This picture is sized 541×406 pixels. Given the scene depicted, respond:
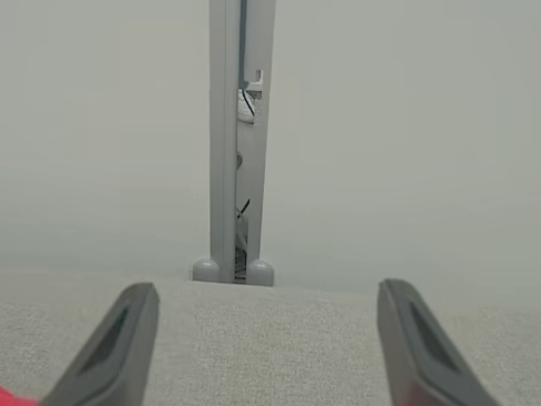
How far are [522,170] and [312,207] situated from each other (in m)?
0.262

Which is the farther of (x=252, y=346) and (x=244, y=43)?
(x=244, y=43)

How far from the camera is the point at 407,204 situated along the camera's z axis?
707 millimetres

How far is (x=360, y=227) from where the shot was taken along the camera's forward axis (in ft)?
2.372

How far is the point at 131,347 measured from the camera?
3.47 inches

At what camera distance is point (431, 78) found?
2.109ft

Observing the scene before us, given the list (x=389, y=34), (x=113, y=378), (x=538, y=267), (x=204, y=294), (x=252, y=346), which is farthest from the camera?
(x=538, y=267)

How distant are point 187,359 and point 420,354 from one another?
29.3cm

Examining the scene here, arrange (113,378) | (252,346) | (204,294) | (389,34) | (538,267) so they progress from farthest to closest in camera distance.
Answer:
(538,267) > (389,34) > (204,294) > (252,346) > (113,378)

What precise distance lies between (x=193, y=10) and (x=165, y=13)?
0.032 meters

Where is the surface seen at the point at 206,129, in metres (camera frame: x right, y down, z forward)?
(-0.080, -0.090, 0.678)

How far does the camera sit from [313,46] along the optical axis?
63.9 centimetres

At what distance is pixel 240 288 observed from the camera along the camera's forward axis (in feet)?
1.501

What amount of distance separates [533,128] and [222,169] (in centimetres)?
38.0

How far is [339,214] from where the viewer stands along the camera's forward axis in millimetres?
719

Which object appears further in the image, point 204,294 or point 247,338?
point 204,294

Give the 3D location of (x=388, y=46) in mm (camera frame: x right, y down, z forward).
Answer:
(135, -179, 633)

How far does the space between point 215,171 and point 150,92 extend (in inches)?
4.95

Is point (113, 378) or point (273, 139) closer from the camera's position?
point (113, 378)

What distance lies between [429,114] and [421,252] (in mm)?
185

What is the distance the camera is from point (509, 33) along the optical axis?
619 millimetres

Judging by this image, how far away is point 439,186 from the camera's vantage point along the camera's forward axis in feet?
2.277

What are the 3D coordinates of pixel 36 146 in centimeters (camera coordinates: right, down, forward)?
(-29.5, -7.0, 68.3)
